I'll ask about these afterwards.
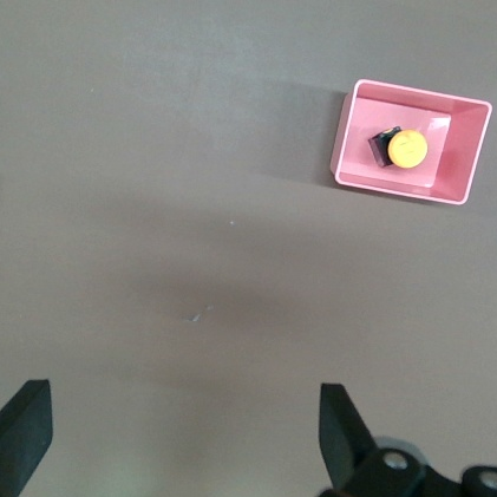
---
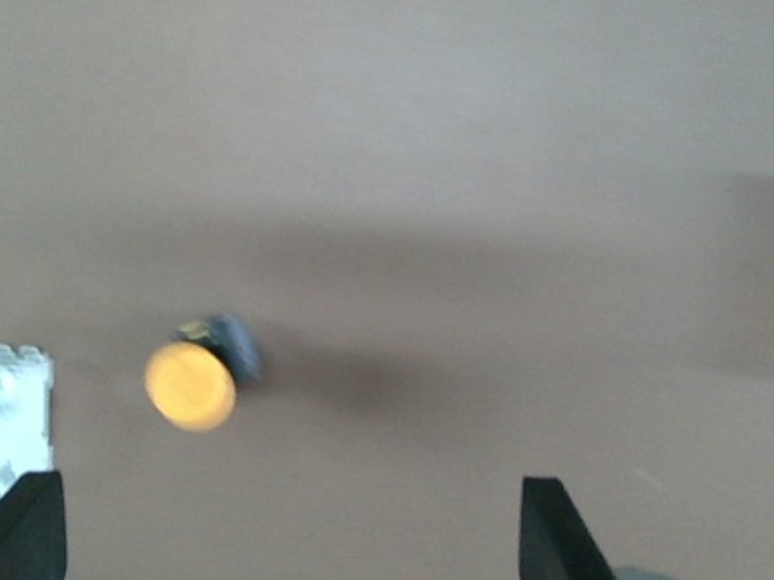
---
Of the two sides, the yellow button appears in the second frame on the left.
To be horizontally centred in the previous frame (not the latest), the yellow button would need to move left.
